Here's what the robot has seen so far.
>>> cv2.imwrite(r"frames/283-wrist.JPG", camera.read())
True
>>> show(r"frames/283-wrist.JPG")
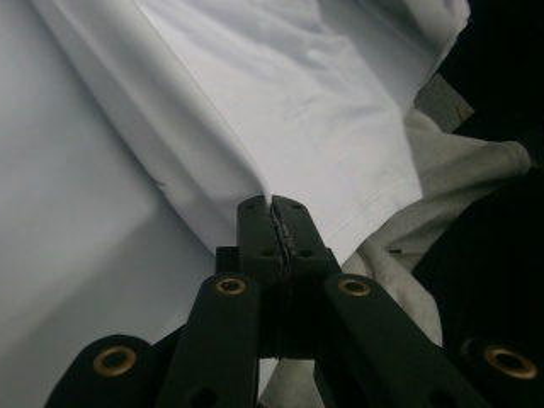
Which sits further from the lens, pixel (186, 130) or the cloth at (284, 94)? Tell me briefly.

It would be the cloth at (284, 94).

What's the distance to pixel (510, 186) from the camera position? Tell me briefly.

Looks like 33.2 cm.

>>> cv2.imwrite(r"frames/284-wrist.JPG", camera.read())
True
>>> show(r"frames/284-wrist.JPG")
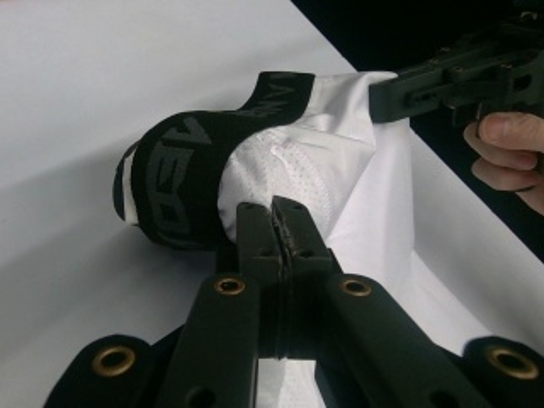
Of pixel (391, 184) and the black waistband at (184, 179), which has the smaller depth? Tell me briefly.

I'd say the black waistband at (184, 179).

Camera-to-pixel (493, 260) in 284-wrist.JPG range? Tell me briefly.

38.2 cm.

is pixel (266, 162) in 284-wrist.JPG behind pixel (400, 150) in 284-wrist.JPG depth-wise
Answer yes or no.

No.

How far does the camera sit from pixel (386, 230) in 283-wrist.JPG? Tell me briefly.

29.8 cm.

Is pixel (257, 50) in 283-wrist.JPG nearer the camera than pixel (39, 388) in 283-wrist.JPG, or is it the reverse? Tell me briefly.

Looks like pixel (39, 388) in 283-wrist.JPG.

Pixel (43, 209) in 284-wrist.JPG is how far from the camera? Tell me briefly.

Depth: 16.0 cm.

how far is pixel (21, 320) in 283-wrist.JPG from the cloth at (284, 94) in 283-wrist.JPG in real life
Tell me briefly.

approx 14.9 cm

